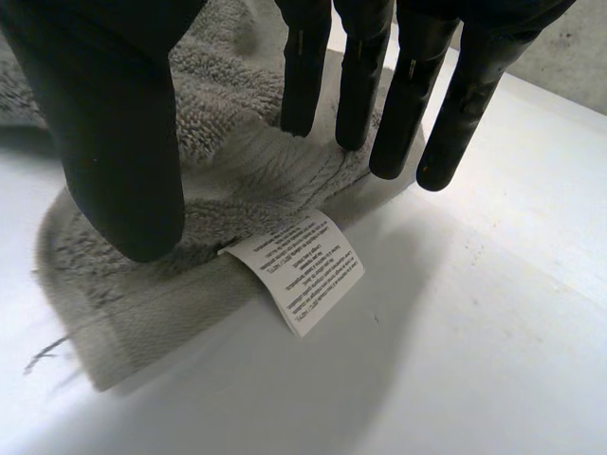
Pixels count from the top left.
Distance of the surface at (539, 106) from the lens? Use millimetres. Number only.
534
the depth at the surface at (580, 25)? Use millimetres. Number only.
549
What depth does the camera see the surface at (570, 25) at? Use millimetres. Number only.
555
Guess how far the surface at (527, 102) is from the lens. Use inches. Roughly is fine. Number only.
21
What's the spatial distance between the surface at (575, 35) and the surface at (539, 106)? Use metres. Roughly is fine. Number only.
0.14
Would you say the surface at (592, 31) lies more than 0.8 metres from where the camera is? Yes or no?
No
